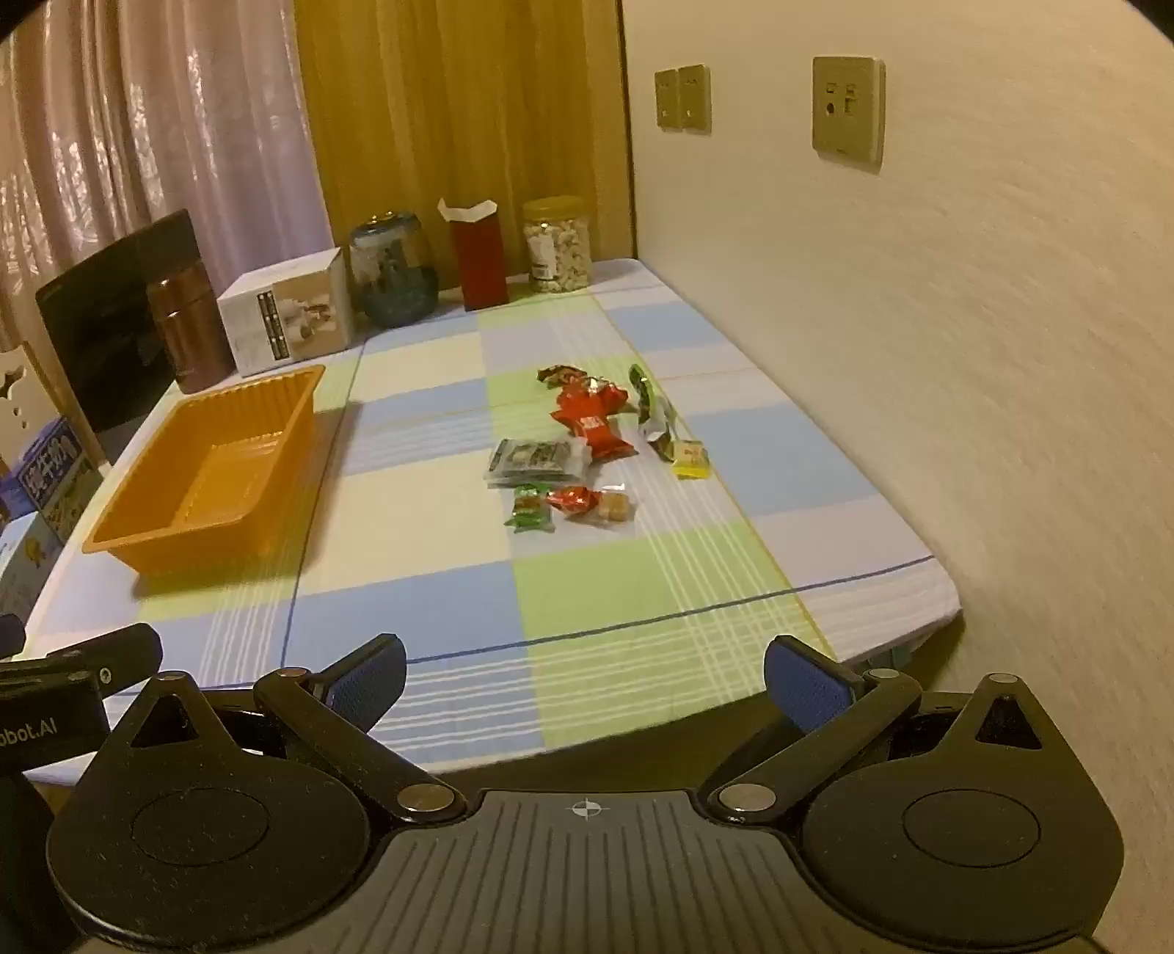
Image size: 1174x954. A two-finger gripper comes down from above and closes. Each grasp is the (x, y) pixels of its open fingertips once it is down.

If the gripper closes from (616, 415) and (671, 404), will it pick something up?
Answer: Yes

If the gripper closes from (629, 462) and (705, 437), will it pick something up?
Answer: Yes

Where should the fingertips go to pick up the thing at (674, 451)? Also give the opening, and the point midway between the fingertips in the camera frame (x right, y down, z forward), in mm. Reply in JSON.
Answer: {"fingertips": [[631, 436], [678, 423]], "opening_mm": 46, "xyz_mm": [61, -69, 478]}

